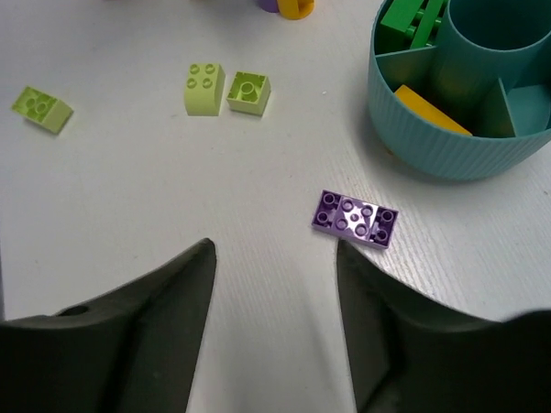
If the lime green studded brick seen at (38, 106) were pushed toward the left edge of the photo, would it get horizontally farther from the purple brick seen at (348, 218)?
yes
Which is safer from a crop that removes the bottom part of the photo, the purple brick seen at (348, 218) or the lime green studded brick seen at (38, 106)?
the lime green studded brick
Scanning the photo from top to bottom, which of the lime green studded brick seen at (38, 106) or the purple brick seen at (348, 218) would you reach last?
the purple brick
